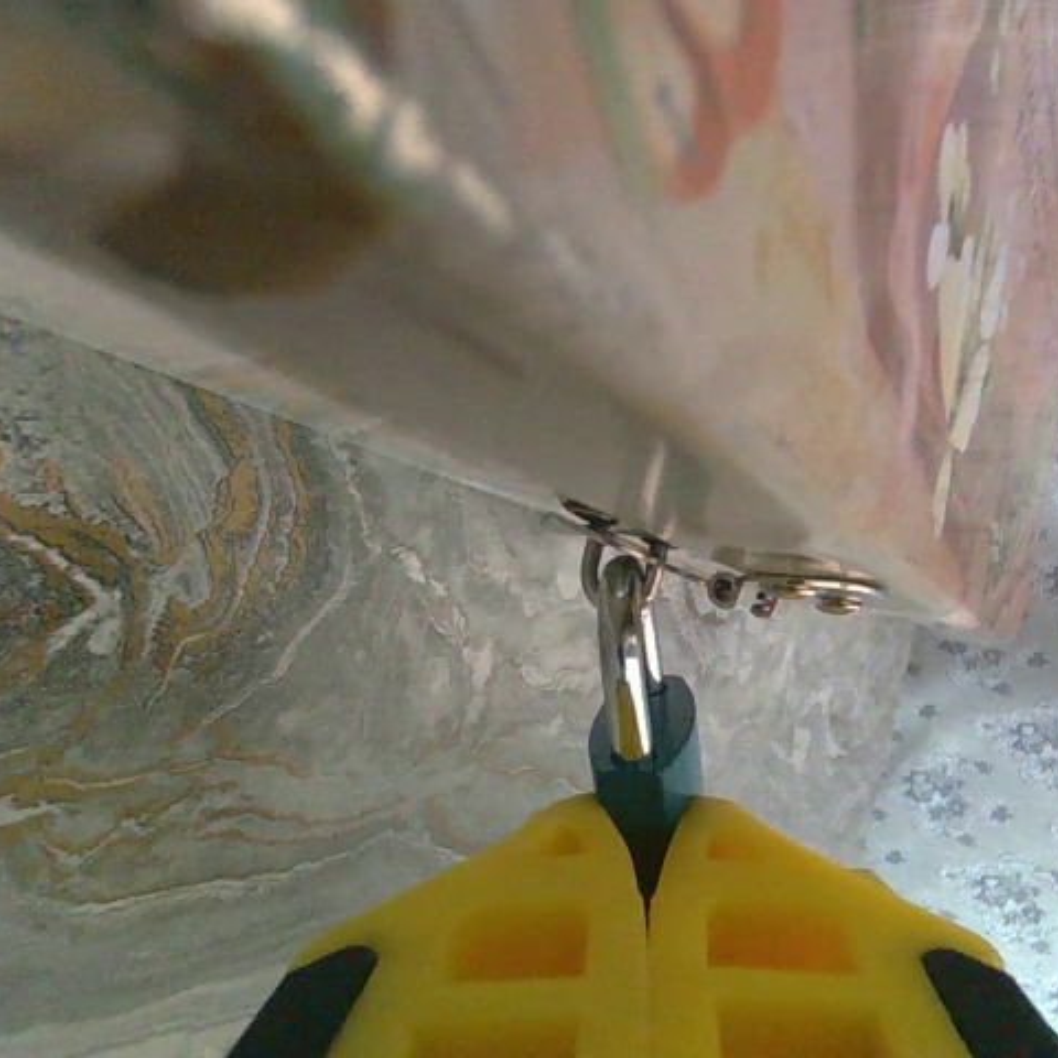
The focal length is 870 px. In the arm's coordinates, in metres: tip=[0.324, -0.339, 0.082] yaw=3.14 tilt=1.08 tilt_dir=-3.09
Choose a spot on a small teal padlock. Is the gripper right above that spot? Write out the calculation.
Small teal padlock: pixel (655, 746)
Spot straight below the gripper: (246, 695)
Gap right in the picture ≈ 0.003 m
Gap up in the picture ≈ 0.013 m (as if seen from straight overhead; perspective puts the point's pixel below the landing spot)
Picture right, in the arm's axes = (cos(yaw), sin(yaw)) = (cos(3.14), sin(3.14)) = (-1.000, 0.002)
Picture up, in the arm's axes = (-sin(yaw), cos(yaw)) = (-0.002, -1.000)
Move = gap right · picture right + gap up · picture up = 0.003 · (-1.000, 0.002) + 0.013 · (-0.002, -1.000) = (-0.003, -0.013) m
Target = tip + move = (0.324, -0.339) + (-0.003, -0.013) = (0.321, -0.352) m
Length of the move = √((-0.003)² + (-0.013)²) = 0.013 m
Lined up (within 0.02 m)? 0.013 < 0.02, so yes
